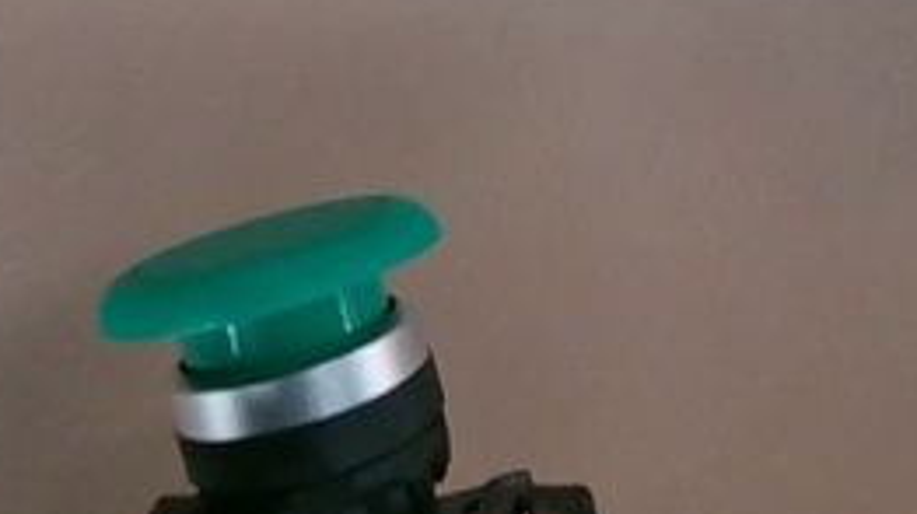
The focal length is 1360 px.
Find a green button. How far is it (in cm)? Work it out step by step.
Position in the image: (260, 298)
Opposite edges: (128, 342), (432, 246)
Apparent span = sqrt((432 - 128)**2 + (342 - 246)**2) = 319 px
Physical span ~ 3.3 cm
Depth = focal length * physical span / apparent span = 1360 * 3.3 / 319 = 14.1 cm
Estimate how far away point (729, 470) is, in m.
0.34
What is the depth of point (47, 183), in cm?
31.6
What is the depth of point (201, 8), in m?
0.31
